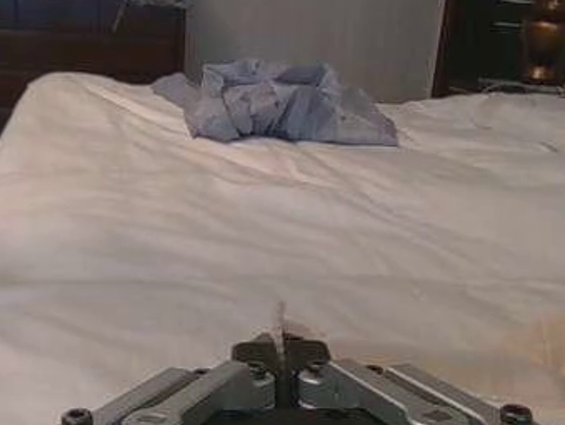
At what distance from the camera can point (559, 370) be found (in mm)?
474

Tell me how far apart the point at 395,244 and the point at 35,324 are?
0.39 m

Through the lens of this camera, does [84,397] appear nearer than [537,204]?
Yes

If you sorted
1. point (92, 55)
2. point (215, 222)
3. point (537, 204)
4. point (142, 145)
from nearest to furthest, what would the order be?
point (215, 222) → point (537, 204) → point (142, 145) → point (92, 55)

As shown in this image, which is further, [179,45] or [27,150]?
[179,45]

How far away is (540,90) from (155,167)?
2034 millimetres

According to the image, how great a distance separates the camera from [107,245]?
1.996 feet

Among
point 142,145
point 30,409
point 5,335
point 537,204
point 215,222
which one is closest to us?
point 30,409

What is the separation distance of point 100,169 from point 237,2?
2.94 m

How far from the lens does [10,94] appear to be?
9.592 ft

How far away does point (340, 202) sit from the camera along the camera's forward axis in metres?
0.79

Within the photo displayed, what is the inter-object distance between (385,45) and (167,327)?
3.64m

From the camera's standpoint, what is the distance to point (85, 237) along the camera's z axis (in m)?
0.62

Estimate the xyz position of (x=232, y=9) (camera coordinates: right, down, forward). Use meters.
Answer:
(-0.278, -1.119, 3.586)

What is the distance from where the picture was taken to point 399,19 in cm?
386.1

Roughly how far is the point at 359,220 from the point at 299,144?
46.3 cm

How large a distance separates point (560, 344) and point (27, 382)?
1.247 ft

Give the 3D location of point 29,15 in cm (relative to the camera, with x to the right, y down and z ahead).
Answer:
(-113.1, -87.8, 284.4)

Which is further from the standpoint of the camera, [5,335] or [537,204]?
[537,204]

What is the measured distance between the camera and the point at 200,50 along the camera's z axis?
3.61 m

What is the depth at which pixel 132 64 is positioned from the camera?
9.954 feet

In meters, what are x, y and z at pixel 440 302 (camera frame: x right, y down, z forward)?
(0.133, 0.076, 0.567)

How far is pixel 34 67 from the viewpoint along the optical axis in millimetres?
2914
